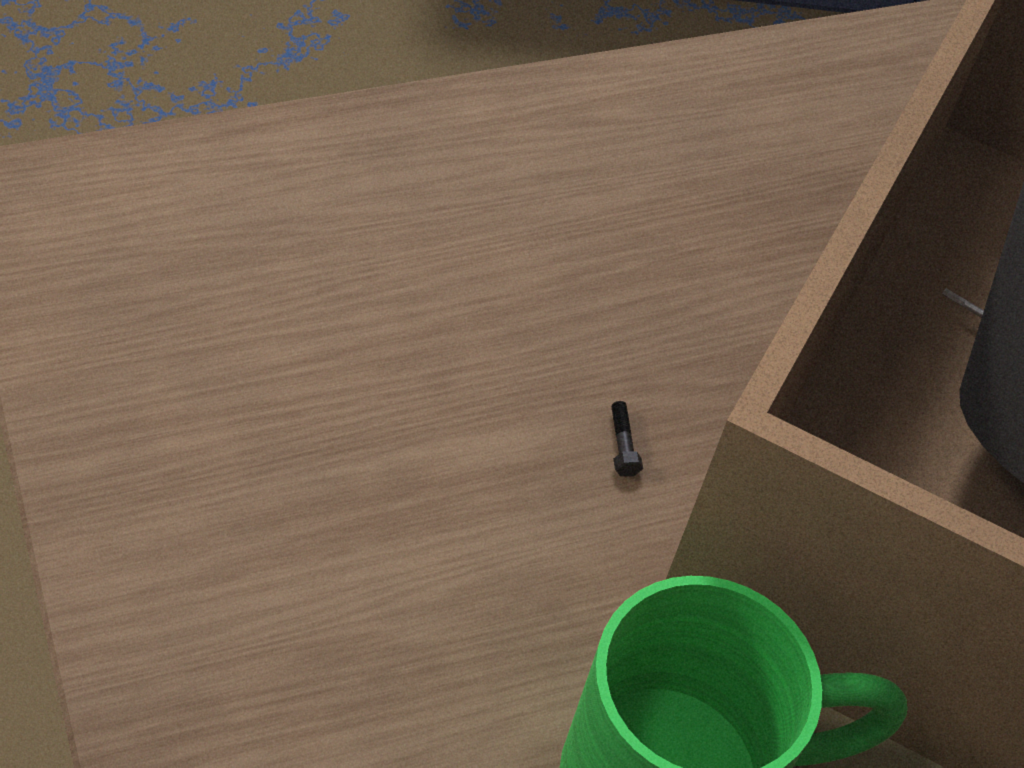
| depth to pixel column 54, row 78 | 194.9 centimetres |
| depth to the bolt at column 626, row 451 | 62.9 centimetres |
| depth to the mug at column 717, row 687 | 56.6 centimetres |
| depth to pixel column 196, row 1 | 205.1 centimetres |
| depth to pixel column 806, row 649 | 51.2 centimetres |
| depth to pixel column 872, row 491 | 49.5 centimetres |
